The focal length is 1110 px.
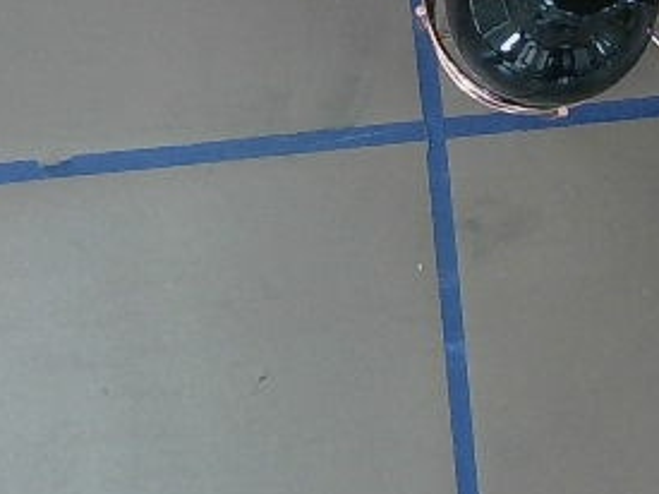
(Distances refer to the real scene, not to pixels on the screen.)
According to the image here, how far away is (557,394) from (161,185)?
213 mm

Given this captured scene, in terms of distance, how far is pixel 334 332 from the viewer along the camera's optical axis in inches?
21.20

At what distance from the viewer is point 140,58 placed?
0.536m

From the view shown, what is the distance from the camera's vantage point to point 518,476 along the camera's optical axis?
1.751 feet

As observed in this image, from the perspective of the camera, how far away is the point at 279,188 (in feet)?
1.753

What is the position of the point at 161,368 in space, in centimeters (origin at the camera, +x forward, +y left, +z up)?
(55.2, 7.9, -5.7)

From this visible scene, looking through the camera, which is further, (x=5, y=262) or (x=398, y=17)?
(x=5, y=262)

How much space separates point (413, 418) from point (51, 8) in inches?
10.27

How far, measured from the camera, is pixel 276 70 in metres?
0.528

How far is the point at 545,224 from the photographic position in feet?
1.701

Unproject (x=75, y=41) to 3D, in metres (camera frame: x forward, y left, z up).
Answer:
(0.540, 0.121, 0.098)

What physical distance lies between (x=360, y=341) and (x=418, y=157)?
3.62 inches

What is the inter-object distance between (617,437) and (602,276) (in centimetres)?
7.6

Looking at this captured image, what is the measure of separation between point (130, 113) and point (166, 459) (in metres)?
0.166

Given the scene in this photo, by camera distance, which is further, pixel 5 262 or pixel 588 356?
pixel 5 262

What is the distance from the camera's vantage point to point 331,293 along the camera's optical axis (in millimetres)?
536

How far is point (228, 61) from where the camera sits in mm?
531

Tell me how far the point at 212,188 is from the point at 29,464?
0.159m

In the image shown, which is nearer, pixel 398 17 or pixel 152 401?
pixel 398 17

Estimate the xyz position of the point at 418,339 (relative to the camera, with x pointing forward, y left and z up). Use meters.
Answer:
(0.533, -0.042, -0.044)

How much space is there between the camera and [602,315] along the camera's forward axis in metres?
0.519
